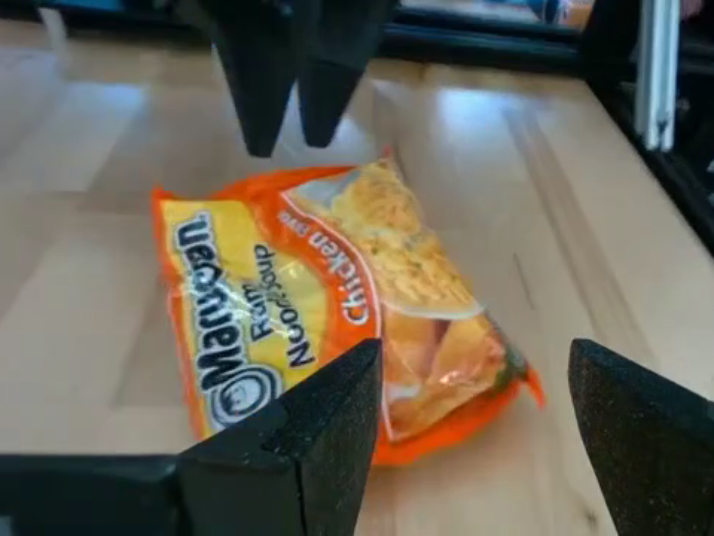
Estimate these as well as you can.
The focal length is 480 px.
- Say how far the tool tip is from the packet at (336, 313).
1: 176mm
2: 115mm
3: 75mm
4: 49mm
- 3
